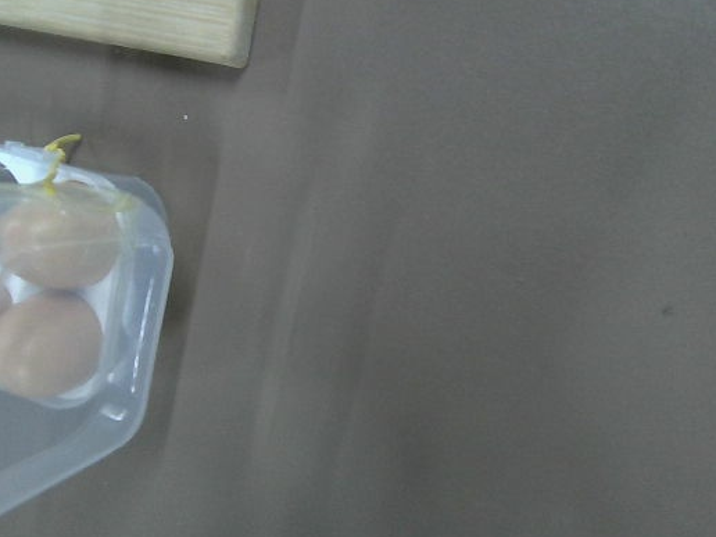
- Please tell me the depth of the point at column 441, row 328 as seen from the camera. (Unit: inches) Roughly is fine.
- 10 inches
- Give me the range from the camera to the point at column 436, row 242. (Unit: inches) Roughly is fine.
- 10 inches
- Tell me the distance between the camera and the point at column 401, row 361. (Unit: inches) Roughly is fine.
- 11 inches
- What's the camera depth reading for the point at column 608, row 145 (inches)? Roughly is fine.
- 9 inches
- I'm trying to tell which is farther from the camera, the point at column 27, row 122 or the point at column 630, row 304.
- The point at column 27, row 122
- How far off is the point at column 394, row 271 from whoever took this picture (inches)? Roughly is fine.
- 11 inches
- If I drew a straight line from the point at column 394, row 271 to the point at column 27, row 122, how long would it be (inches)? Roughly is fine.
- 7 inches
